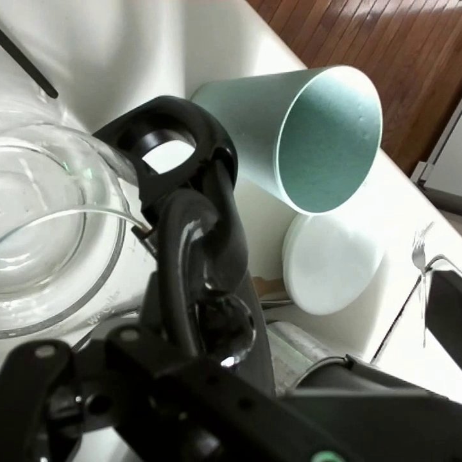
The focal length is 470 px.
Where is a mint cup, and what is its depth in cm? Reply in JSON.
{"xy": [301, 116], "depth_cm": 33.6}
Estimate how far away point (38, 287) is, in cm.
33.6
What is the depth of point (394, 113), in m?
1.955
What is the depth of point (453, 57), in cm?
205.2
